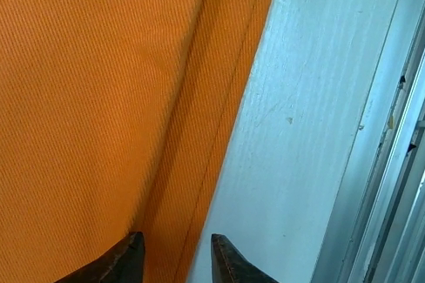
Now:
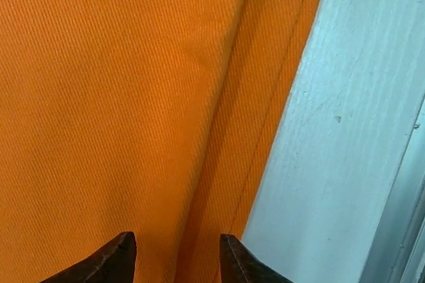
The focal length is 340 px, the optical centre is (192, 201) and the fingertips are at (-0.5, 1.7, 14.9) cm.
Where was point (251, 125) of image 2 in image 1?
[206, 126]
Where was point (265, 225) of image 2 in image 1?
[223, 223]
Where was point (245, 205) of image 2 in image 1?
[203, 205]
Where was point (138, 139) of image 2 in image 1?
[94, 141]
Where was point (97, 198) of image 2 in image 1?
[53, 201]
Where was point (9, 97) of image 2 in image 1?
out of view
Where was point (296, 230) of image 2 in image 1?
[253, 227]
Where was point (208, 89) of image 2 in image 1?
[165, 91]
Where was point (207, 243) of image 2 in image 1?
[165, 242]
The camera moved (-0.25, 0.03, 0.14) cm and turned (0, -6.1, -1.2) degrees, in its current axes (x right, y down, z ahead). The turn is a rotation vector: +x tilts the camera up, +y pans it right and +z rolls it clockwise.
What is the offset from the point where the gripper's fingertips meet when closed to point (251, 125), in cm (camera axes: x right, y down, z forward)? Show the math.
Match in image 1: (206, 126)
Lens distortion: small
With the camera's turn undone = (206, 126) rotated by (0, 6.1, 1.2) degrees = (244, 126)
Disparity in x = 244 − 251 = -7 px, too small to triangulate
Depth by eye ≈ 14.7 cm
Right of the camera = (x − centre x) × depth / focal length = (251 − 192) × 14.7 / 340 = 2.6 cm
Down from the camera = (y − centre y) × depth / focal length = (125 − 201) × 14.7 / 340 = -3.3 cm
From the fingertips = (right, down, depth) − fingertips = (2.6, -3.3, 14.7) − (-0.5, 1.7, 14.9) = (3.1, -5.0, -0.2) cm
Between the fingers? no
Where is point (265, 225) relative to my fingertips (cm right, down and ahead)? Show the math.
Match in image 1: (223, 223)
Lens distortion: small
With the camera's turn undone = (223, 223) rotated by (0, 6.1, 1.2) degrees = (260, 224)
Disparity in x = 260 − 265 = -5 px, too small to triangulate
Depth by eye ≈ 16.3 cm
Right of the camera = (x − centre x) × depth / focal length = (265 − 192) × 16.3 / 340 = 3.5 cm
Down from the camera = (y − centre y) × depth / focal length = (225 − 201) × 16.3 / 340 = 1.2 cm
From the fingertips = (right, down, depth) − fingertips = (3.5, 1.2, 16.3) − (-0.5, 1.7, 14.9) = (4.0, -0.5, 1.4) cm
Between the fingers? maybe
